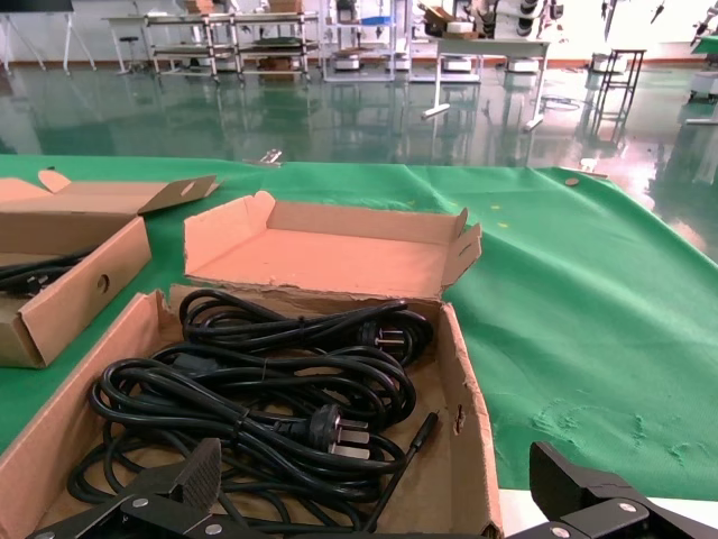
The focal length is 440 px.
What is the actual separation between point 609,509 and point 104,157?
0.892 meters

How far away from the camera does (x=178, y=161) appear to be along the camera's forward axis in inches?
30.00

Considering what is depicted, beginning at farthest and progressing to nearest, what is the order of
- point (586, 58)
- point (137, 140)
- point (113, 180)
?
point (586, 58)
point (137, 140)
point (113, 180)

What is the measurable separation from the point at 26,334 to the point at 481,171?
60.5cm

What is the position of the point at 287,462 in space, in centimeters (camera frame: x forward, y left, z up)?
(24.1, 4.0, -10.5)

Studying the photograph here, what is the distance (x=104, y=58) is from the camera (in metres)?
5.221

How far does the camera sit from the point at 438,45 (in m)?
2.999

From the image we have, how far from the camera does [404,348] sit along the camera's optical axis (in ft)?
1.093

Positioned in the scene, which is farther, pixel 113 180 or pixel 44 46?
pixel 44 46

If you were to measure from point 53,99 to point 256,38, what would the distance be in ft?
6.958

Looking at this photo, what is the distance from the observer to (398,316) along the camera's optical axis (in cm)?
32.9

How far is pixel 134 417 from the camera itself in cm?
26.2

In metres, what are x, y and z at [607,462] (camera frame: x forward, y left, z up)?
(0.271, -0.153, -0.119)

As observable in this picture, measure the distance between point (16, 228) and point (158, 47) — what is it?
215.88 inches

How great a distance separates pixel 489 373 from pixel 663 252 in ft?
0.955

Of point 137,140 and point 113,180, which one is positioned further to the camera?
point 137,140

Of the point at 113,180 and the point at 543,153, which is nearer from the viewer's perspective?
the point at 113,180

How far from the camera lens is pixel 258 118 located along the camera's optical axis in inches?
140.23

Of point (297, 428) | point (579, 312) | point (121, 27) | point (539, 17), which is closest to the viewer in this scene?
point (297, 428)

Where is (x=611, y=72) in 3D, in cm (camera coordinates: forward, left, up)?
(384.5, -221.8, 176.1)

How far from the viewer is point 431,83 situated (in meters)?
4.313

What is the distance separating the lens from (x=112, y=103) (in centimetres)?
407.2

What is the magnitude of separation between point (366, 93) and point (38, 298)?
162.58 inches
